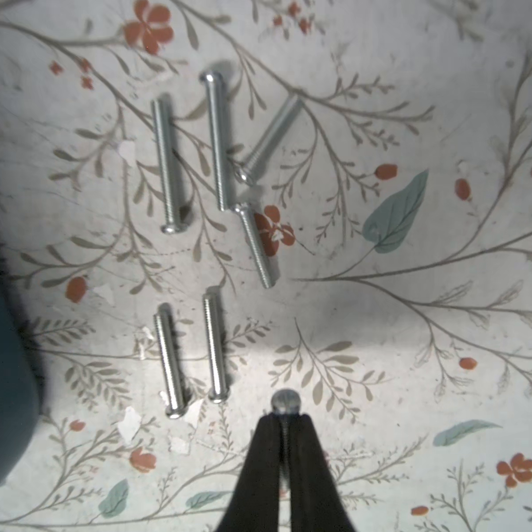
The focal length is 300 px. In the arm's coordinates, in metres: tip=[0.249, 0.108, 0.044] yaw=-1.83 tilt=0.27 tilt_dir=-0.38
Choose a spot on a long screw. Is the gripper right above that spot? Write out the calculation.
Long screw: at (173, 226)
Spot straight below the gripper: (289, 367)
Gap right in the image ≈ -0.043 m
Gap up in the image ≈ 0.058 m
Image right, in the arm's axes = (cos(yaw), sin(yaw)) = (cos(-1.83), sin(-1.83)) = (-0.256, -0.967)
Image up, in the arm's axes = (-sin(yaw), cos(yaw)) = (0.967, -0.256)
Move = gap right × image right + gap up × image up = -0.043 × (-0.256, -0.967) + 0.058 × (0.967, -0.256) = (0.067, 0.027) m
Target = tip + move = (0.249, 0.108) + (0.067, 0.027) = (0.316, 0.135) m
Distance to move = √(0.067² + 0.027²) = 0.072 m
Lined up (within 0.02 m)? 0.072 ≥ 0.02, so no
